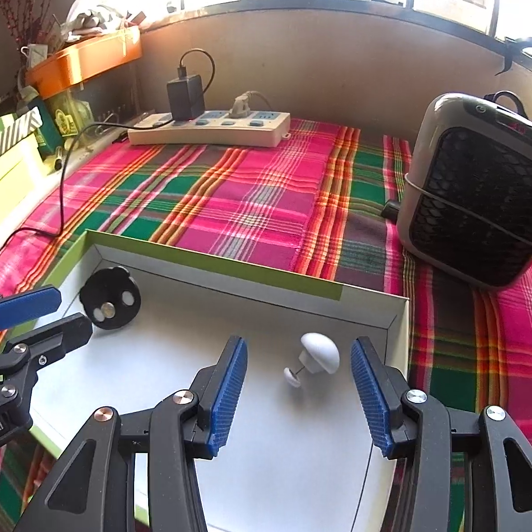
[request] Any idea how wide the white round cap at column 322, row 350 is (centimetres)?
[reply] 1.4 centimetres.
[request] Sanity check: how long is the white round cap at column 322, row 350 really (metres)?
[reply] 0.024 metres.
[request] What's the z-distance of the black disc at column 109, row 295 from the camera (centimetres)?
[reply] 15.3 centimetres.
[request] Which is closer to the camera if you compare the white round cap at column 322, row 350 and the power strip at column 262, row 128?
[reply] The white round cap.
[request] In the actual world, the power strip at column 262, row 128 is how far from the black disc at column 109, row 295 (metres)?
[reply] 0.266 metres.
